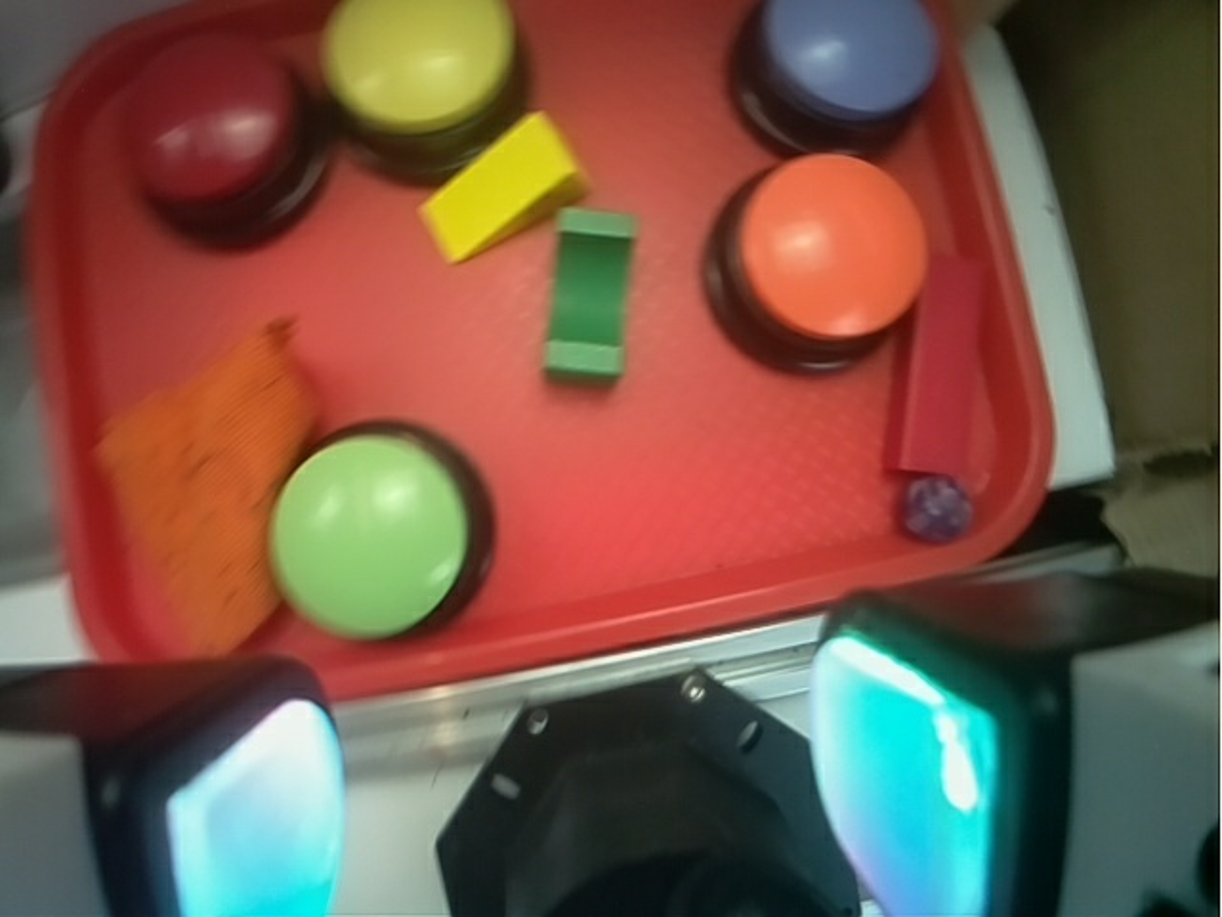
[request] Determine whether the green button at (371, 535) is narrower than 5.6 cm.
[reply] No.
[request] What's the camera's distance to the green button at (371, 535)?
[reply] 22 cm or so.
